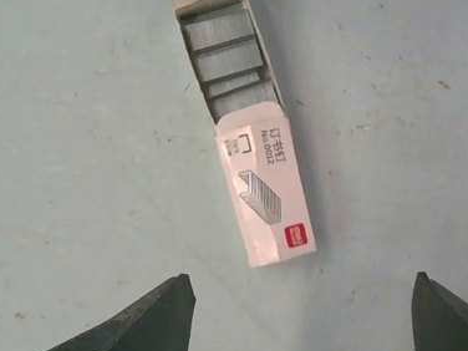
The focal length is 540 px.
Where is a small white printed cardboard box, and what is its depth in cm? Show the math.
Position in the image: (210, 8)
Endpoints: (216, 130), (283, 111)
Size in the image = √((283 - 216)² + (130 - 111)²) = 70 px
Real size ≈ 2.7 cm
Depth = focal length · real size / size in the image = 540 · 2.7 / 70 = 20.8 cm
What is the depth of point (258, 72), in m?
0.22
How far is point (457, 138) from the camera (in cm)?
23.4
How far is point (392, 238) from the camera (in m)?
0.23
